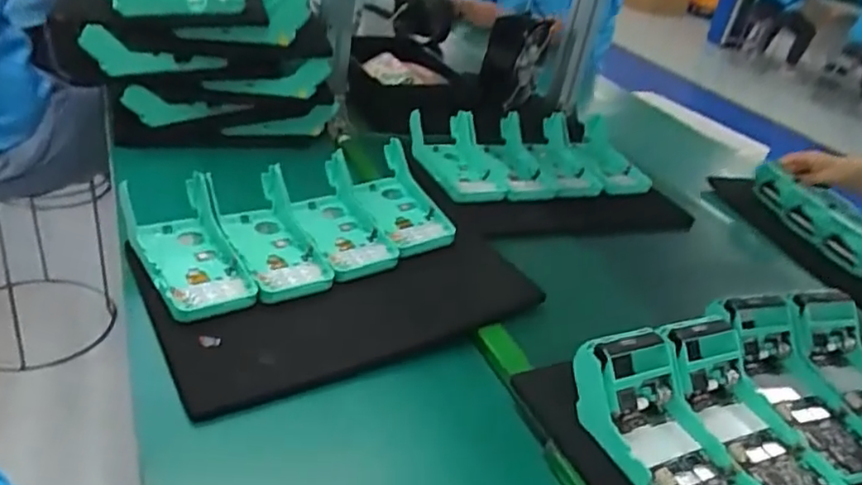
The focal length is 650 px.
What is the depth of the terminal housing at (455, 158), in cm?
86.5
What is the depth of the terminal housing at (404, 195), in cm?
74.3
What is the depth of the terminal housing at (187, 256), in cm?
61.5
